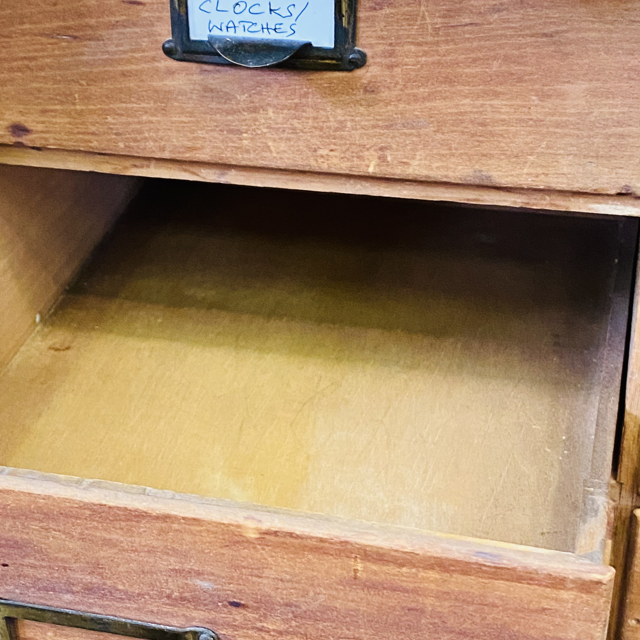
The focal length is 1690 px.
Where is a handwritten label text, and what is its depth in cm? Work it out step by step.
Pixel: (261, 7)
Edges: (188, 3), (333, 12)
Apparent span = sqrt((333 - 188)^2 + (12 - 3)^2) = 145 px
Real span ≈ 5.5 cm
Distance = focal length * real span / apparent span = 1690 * 5.5 / 145 = 64.1 cm
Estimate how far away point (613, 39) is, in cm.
62.2
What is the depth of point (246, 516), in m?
0.561
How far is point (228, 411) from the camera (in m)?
0.746
